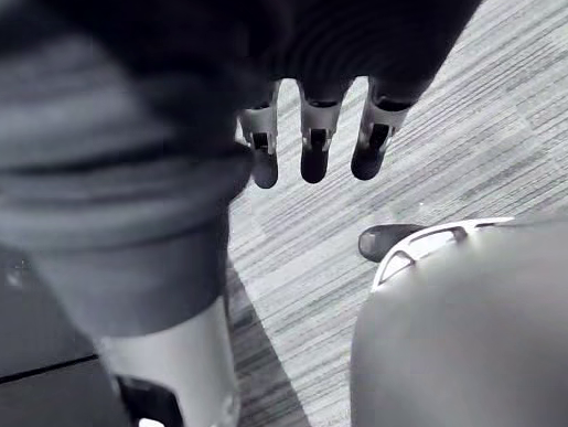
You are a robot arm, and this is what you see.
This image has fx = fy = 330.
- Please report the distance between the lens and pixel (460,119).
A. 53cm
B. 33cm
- A
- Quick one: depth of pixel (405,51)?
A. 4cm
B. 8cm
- B
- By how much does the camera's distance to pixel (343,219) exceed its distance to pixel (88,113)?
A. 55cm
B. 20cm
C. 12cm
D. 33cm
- A
